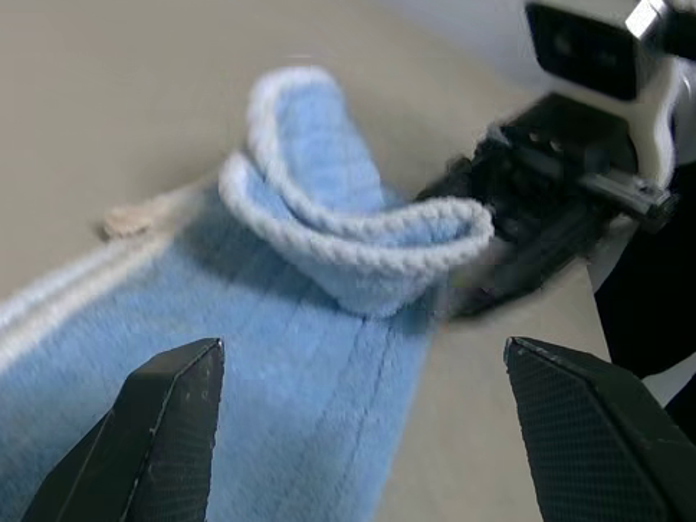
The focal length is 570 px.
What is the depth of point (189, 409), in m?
0.083
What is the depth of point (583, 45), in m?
0.184
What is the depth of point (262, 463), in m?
0.147
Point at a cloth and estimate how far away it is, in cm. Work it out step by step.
Location: (308, 194)
Edge pixels: (247, 116), (439, 280)
Apparent size = √((439 - 247)² + (280 - 116)²) = 253 px
Physical size ≈ 8.0 cm
Depth = focal length · physical size / apparent size = 570 · 8.0 / 253 = 18.0 cm
